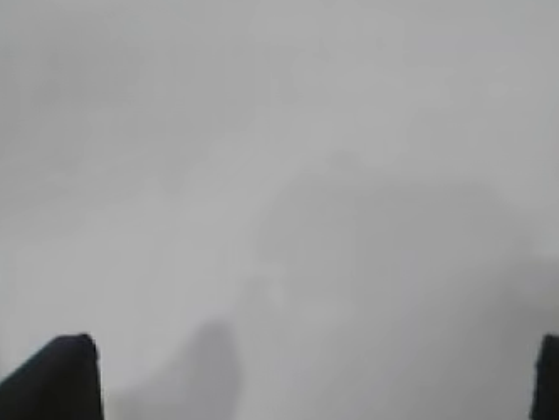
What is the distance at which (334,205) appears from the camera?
0.290 meters

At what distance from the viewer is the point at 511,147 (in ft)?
1.049

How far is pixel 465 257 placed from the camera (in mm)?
302

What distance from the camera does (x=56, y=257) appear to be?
0.843 ft

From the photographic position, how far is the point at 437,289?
295 mm

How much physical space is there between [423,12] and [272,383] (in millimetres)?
149

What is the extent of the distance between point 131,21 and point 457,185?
12.6 cm

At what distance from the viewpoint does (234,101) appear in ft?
0.944

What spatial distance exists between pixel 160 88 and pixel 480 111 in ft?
0.393

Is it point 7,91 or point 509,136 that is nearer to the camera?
point 7,91

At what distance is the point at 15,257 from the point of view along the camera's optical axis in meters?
0.253

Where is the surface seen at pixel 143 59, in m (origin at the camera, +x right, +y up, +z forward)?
(-0.044, 0.048, 0.281)

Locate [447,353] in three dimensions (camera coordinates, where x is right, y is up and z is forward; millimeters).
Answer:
(57, -48, 290)

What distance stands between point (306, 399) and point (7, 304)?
0.093 meters

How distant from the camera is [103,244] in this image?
26.2 centimetres

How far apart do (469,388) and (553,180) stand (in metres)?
0.088

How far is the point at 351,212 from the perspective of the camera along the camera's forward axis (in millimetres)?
292

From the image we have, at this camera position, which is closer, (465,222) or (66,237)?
(66,237)

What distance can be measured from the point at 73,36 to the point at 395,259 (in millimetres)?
127

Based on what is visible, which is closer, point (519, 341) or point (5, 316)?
point (5, 316)

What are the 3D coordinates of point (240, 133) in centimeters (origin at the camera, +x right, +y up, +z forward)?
(-1.3, 2.5, 28.6)
